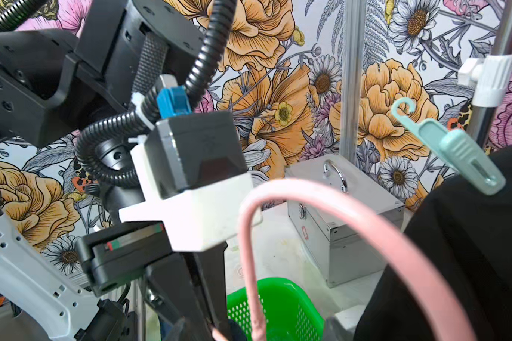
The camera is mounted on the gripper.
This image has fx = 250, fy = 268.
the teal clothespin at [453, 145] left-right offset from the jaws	4.1 inches right.
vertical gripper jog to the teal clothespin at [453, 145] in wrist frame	1.8 inches up.
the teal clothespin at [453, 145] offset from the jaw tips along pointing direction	2.6 inches.
